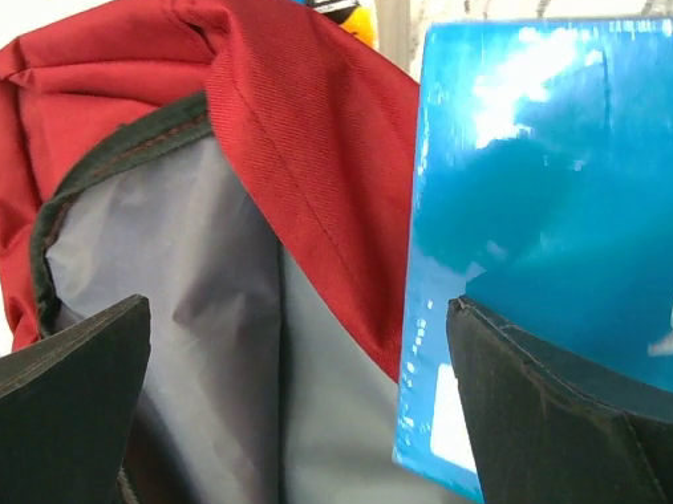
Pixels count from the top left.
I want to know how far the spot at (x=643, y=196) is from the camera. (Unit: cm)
I'd estimate 12.0 centimeters.

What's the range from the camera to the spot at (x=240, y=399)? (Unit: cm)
23.2 centimeters.

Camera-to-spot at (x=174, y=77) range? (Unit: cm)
It's roughly 22.6 centimeters from the lens.

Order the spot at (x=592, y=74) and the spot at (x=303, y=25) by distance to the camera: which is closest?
The spot at (x=592, y=74) is nearer.

